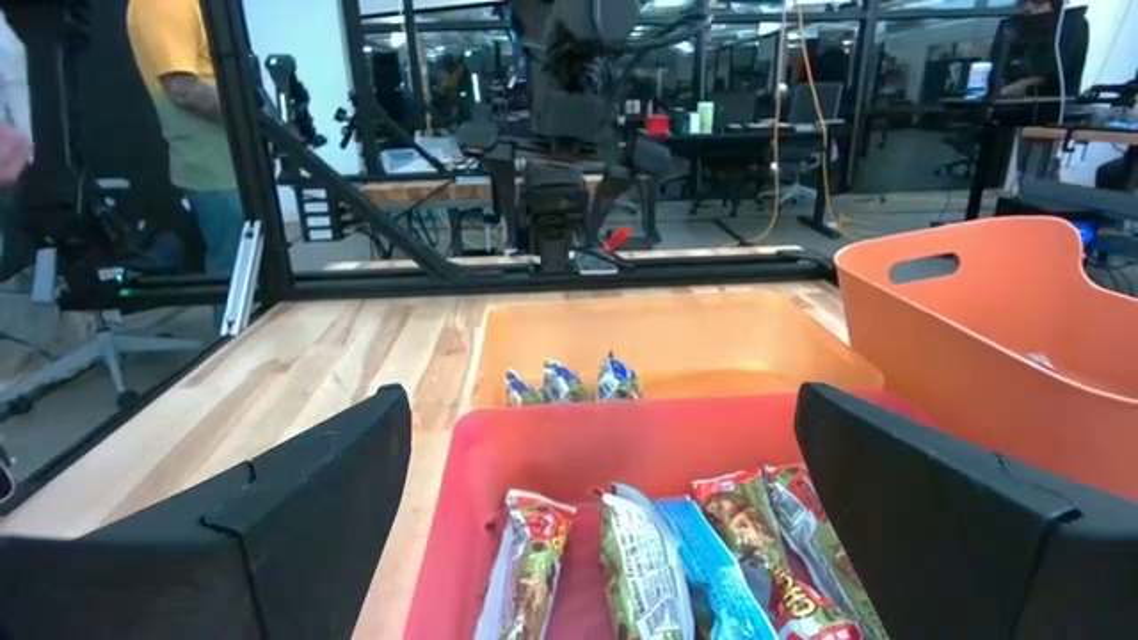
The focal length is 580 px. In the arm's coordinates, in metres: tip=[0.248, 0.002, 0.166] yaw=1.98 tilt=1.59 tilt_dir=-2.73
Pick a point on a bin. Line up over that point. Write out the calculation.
Bin: pixel (713, 345)
Spot straight below the gripper: below the picture
Offset right in the picture ≈ 0.111 m
Offset up in the picture ≈ 0.394 m
Picture right, in the arm's axes = (cos(yaw), sin(yaw)) = (cos(1.98), sin(1.98)) = (-0.398, 0.917)
Picture up, in the arm's axes = (-sin(yaw), cos(yaw)) = (-0.917, -0.398)
Move = offset right × picture right + offset up × picture up = 0.111 × (-0.398, 0.917) + 0.394 × (-0.917, -0.398) = (-0.405, -0.055) m
New position = tip + move = (0.248, 0.002) + (-0.405, -0.055) = (-0.157, -0.053) m
Distance to move = √((-0.405)² + (-0.055)²) = 0.409 m
Lined up already (within 0.02 m)? 0.409 ≥ 0.02, so no
